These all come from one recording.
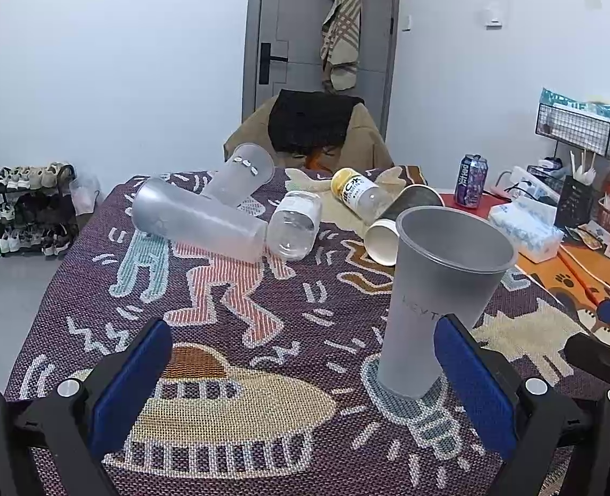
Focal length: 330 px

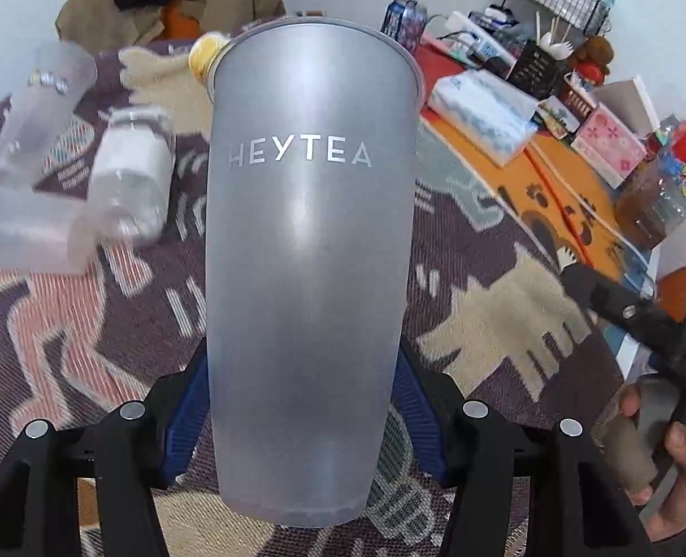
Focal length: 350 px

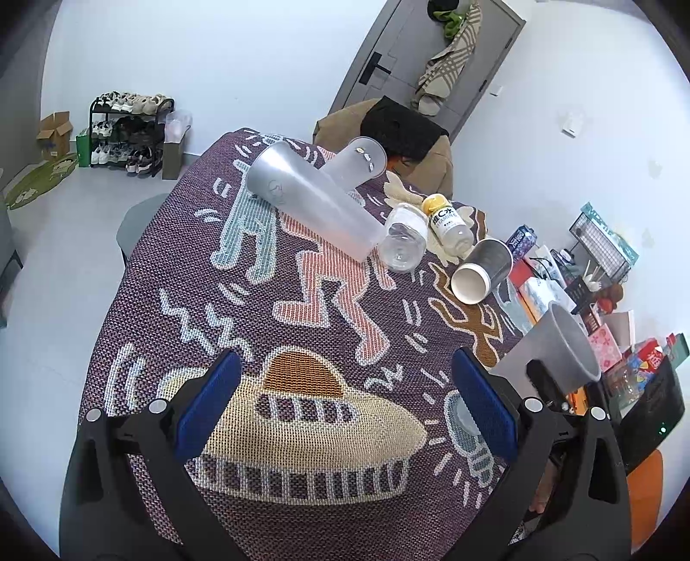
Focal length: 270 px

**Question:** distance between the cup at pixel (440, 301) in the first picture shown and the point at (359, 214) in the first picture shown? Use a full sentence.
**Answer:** distance from the cup at pixel (440, 301) in the first picture shown to the point at (359, 214) in the first picture shown is roughly 0.373 metres

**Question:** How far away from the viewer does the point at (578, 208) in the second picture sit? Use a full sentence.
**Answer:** Seen from the camera, the point at (578, 208) in the second picture lies at a depth of 0.434 metres.

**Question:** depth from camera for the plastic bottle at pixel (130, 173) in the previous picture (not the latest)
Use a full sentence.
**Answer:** Seen from the camera, the plastic bottle at pixel (130, 173) in the previous picture (not the latest) lies at a depth of 0.196 metres.

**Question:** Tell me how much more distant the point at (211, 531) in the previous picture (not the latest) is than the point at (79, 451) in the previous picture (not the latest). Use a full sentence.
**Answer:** The point at (211, 531) in the previous picture (not the latest) sits deeper in the scene than the point at (79, 451) in the previous picture (not the latest), by 0.105 metres.

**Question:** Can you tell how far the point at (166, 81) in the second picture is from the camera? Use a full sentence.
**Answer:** The z-distance from the camera to the point at (166, 81) in the second picture is 0.330 metres.

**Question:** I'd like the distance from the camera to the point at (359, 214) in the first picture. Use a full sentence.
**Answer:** The camera is separated from the point at (359, 214) in the first picture by 0.551 metres.

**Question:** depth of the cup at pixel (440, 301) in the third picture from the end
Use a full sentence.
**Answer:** The distance between the lens and the cup at pixel (440, 301) in the third picture from the end is 0.189 metres.

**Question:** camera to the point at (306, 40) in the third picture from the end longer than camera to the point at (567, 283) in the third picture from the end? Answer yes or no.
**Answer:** Yes.

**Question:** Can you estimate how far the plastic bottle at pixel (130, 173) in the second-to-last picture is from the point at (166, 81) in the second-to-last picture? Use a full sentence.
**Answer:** Taking depth into account, the point at (166, 81) in the second-to-last picture and the plastic bottle at pixel (130, 173) in the second-to-last picture are 0.223 metres apart.

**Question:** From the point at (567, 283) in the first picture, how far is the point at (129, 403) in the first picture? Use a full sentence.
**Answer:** The point at (129, 403) in the first picture lies at a distance from the point at (567, 283) in the first picture of about 0.612 metres.

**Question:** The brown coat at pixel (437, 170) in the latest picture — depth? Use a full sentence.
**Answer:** Along the camera's viewing axis, the brown coat at pixel (437, 170) in the latest picture is 0.876 metres out.

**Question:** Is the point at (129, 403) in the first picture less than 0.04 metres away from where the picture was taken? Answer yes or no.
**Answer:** No.

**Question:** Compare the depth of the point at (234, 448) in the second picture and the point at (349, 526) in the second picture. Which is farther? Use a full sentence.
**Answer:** As for the point at (234, 448) in the second picture and the point at (349, 526) in the second picture, the farther away is the point at (349, 526) in the second picture.

